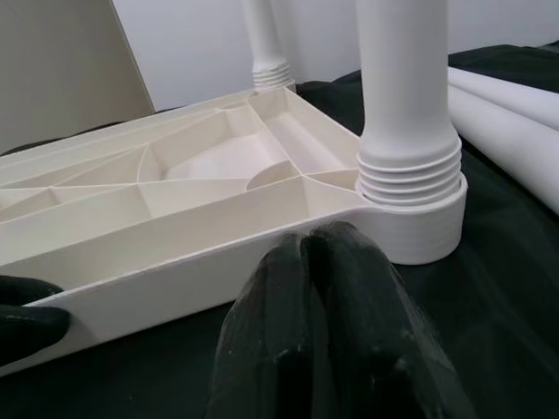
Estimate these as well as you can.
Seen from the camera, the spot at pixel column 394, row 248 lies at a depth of 7.3 in.
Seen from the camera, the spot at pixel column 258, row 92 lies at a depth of 18.6 in.
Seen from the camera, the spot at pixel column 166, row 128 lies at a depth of 15.1 in.
